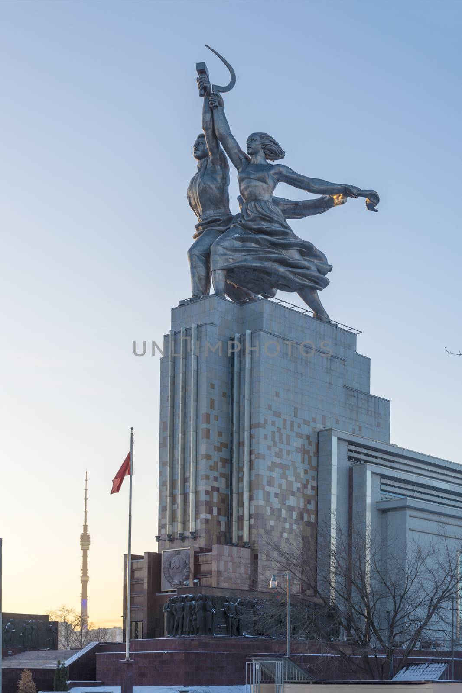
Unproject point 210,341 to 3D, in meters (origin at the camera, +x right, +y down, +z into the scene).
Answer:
(-1.27, -0.28, 60.38)

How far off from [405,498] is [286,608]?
14494mm

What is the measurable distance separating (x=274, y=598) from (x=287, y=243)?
24.5 meters

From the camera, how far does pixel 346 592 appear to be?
1836 inches

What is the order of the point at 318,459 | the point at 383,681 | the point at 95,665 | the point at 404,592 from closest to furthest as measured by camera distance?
the point at 383,681 < the point at 404,592 < the point at 95,665 < the point at 318,459

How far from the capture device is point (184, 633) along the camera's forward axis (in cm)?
4931

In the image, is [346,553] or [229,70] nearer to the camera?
[346,553]

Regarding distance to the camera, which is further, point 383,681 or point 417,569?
point 417,569

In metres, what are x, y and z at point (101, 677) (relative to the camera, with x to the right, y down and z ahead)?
(-6.51, 16.68, 49.22)

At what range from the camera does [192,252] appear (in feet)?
213

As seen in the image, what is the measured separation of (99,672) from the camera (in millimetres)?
49500

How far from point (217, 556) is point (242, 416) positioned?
9.28 m

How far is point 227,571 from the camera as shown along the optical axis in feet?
179

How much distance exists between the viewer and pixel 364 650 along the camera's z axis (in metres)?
44.0

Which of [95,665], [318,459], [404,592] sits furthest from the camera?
[318,459]

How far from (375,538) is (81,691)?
65.1ft

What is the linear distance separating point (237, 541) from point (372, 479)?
9807 mm

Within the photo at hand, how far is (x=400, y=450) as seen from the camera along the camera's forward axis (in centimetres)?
6681

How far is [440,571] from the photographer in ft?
199

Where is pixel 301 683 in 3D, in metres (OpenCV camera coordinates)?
(2.57, 12.33, 35.72)

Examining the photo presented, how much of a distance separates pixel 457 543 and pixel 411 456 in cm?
689

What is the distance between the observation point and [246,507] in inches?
2266

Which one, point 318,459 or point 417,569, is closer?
point 417,569
